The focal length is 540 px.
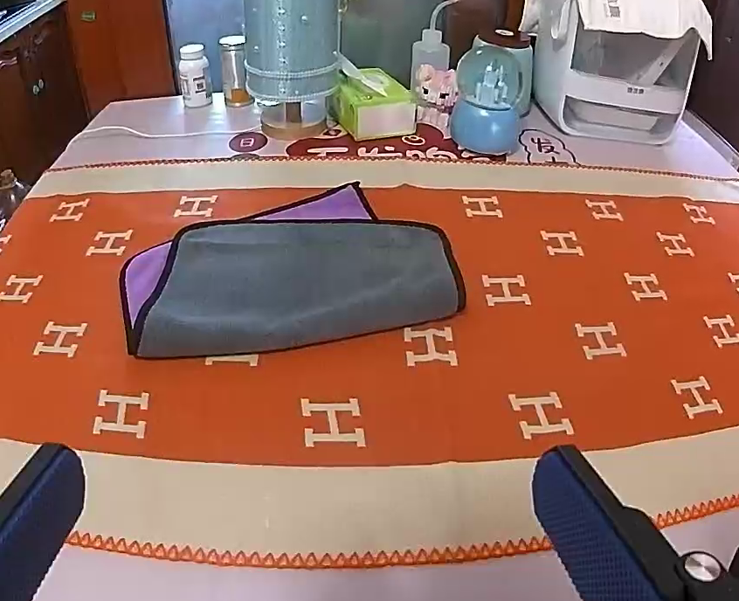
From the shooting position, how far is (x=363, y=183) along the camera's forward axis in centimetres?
66.7

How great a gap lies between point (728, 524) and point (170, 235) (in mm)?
632

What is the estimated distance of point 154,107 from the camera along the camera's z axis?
83.4cm

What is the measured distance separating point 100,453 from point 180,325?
0.131 metres

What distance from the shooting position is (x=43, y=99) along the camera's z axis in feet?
5.756

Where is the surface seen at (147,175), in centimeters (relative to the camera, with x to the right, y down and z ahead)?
(-29.8, -17.1, 66.9)

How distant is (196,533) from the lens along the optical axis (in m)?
0.337

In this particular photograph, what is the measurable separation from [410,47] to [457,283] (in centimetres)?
59.2

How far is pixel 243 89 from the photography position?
0.822m

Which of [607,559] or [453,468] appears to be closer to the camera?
[607,559]

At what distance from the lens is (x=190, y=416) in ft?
1.341

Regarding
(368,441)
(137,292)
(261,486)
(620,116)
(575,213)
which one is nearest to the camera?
(261,486)

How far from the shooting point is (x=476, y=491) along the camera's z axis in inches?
14.85

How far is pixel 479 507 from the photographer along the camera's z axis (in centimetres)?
36.7

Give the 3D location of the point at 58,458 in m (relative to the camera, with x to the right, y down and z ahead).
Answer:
(-0.061, 0.032, 0.092)

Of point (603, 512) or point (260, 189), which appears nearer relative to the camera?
point (603, 512)
